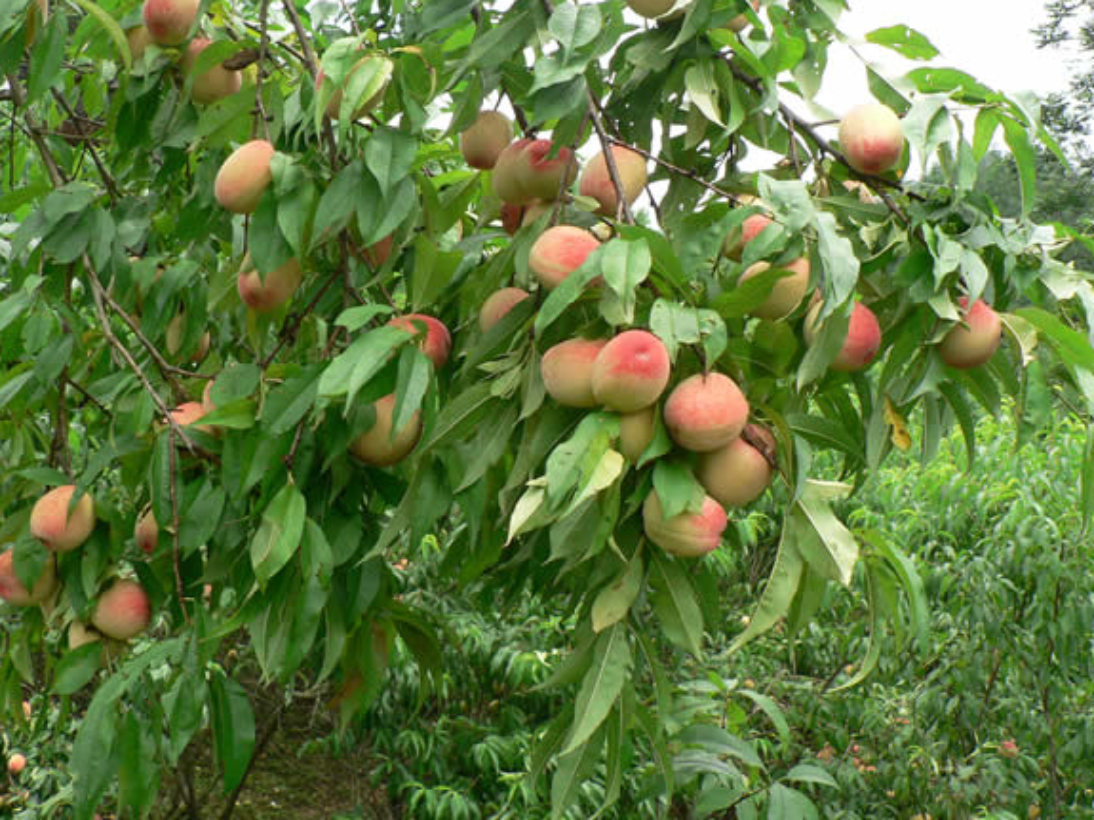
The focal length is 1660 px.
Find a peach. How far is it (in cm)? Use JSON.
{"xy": [704, 411], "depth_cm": 136.1}
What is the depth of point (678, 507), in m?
1.353
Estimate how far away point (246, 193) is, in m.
1.677
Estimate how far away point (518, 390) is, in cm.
150.1
